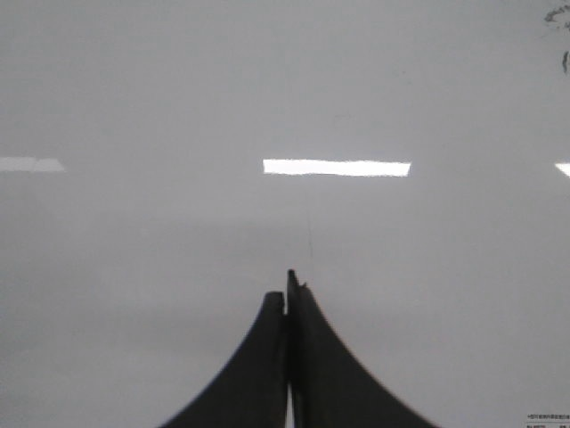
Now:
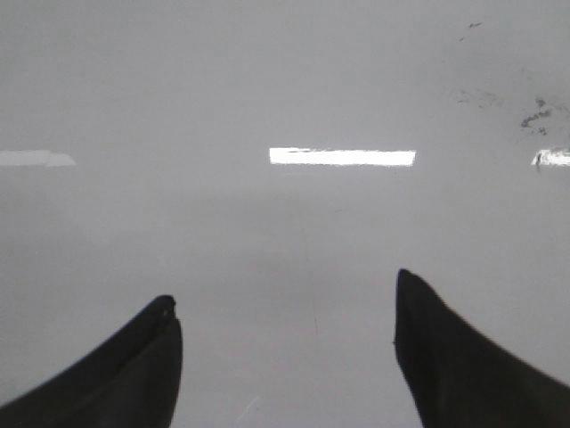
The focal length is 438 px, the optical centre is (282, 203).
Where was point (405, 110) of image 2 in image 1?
[416, 0]
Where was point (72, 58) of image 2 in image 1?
out of view
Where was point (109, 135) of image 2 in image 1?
[76, 29]
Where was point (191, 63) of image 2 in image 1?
out of view
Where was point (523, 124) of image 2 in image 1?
[547, 17]
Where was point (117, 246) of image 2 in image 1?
[82, 158]
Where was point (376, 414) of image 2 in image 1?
[381, 354]
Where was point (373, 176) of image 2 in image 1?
[379, 75]
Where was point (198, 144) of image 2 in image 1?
[178, 38]
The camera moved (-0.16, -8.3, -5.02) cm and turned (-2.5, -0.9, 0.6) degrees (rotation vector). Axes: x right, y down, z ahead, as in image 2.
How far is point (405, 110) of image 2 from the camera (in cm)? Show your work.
Match in image 1: (416, 0)
Lens distortion: small
Corrected for the turn = (416, 0) rotated by (2.5, 0.9, -0.6) degrees = (424, -26)
Disparity in y = -26 - 110 = -136 px
Pixels from centre = -26 - 203 = -229 px
Depth = (focal length × move down - pixels from centre × move ahead) / disparity = (438 × (-8.3) - (-229) × (-5.02)) / (-136) = (-3635.4 - 1149.58) / (-136) = -4784.98 / (-136) = 35.2 cm
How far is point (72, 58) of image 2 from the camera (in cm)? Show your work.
Match in image 1: out of view, so can't triangulate
Depth by eye ≈ 36.5 cm
